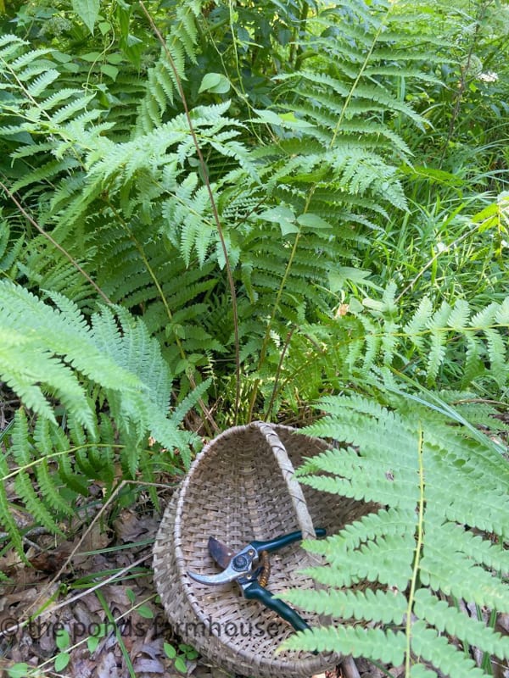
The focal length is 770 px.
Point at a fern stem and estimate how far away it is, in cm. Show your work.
Pixel: (167, 310)
Endpoints: (109, 203), (216, 430)
Apparent size = √((216 - 109)² + (430 - 203)²) = 251 px
Actual size ≈ 44.9 cm
Distance from the camera = focal length · actual size / apparent size = 770 · 44.9 / 251 = 137.7 cm
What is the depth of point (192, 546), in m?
1.234
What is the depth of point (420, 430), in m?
1.081
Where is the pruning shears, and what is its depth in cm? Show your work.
Pixel: (252, 572)
Endpoints: (209, 547), (308, 625)
Apparent size = √((308 - 209)² + (625 - 547)²) = 126 px
Actual size ≈ 19.2 cm
Distance from the camera = focal length · actual size / apparent size = 770 · 19.2 / 126 = 117.3 cm
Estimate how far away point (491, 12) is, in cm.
168.9
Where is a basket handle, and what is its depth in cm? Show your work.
Pixel: (293, 496)
Endpoints: (270, 425), (331, 621)
Apparent size = √((331 - 270)² + (621 - 425)²) = 205 px
Actual size ≈ 30.0 cm
Distance from the camera = focal length · actual size / apparent size = 770 · 30.0 / 205 = 112.7 cm
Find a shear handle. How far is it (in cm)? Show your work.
Pixel: (282, 541)
Endpoints: (253, 547), (326, 530)
Apparent size = √((326 - 253)² + (547 - 530)²) = 75 px
Actual size ≈ 11.8 cm
Distance from the camera = focal length · actual size / apparent size = 770 · 11.8 / 75 = 121.1 cm
